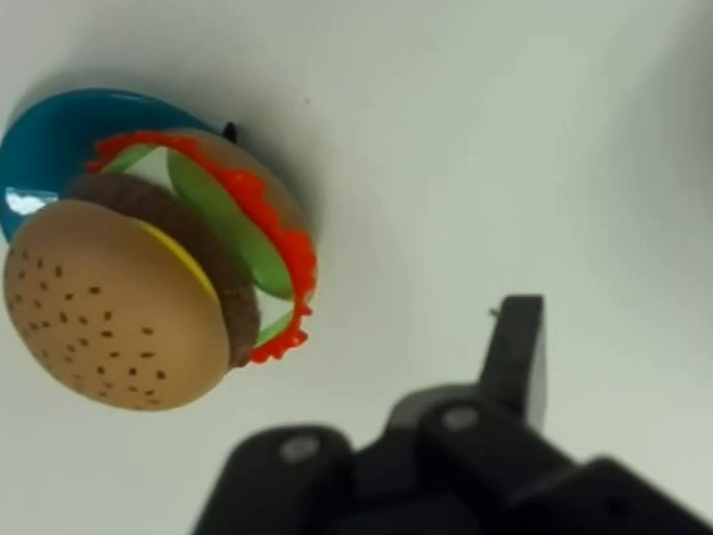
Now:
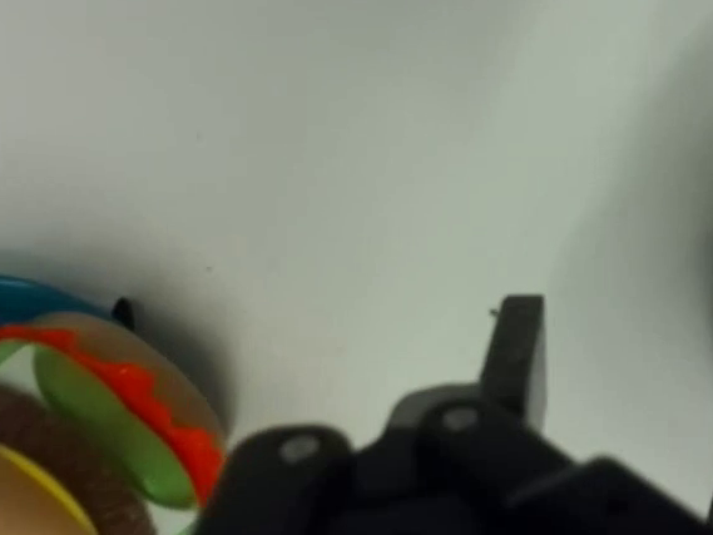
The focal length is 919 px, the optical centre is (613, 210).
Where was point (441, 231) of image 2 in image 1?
[516, 80]
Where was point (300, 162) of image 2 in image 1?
[398, 8]
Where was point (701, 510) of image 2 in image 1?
out of view
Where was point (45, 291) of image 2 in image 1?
[167, 108]
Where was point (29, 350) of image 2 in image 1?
[162, 150]
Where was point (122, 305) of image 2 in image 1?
[229, 128]
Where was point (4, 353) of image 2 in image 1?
[140, 152]
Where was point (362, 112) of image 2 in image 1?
out of view
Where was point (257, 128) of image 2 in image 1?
out of view
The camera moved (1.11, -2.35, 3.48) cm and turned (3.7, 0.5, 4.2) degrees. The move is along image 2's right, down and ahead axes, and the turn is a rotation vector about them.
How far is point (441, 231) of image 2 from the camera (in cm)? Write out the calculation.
Match in image 1: (516, 80)
Lens distortion: small
Without the rotation = (516, 80) rotated by (-3.7, -0.5, -4.2) degrees = (502, 148)
Parallax in y = 148 − 231 = -83 px
Pixels from centre = 148 − 210 = -62 px
Depth = (focal length × move down − pixels from centre × move ahead) ÷ parallax = (919 × (-2.35) − (-62) × 3.48) ÷ (-83) = (-2159.65 − (-215.76)) ÷ (-83) = -1943.89 ÷ (-83) = 23.4 cm
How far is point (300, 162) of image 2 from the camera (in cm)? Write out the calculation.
Match in image 1: (398, 8)
Lens distortion: small
Without the rotation = (398, 8) rotated by (-3.7, -0.5, -4.2) degrees = (380, 85)
Parallax in x = 380 − 300 = 80 px
Pixels from centre = 380 − 613 = -233 px
Depth = (focal length × move right − pixels from centre × move ahead) ÷ parallax = (919 × 1.11 − (-233) × 3.48) ÷ 80 = (1020.09 − (-810.84)) ÷ 80 = 1830.93 ÷ 80 = 22.9 cm
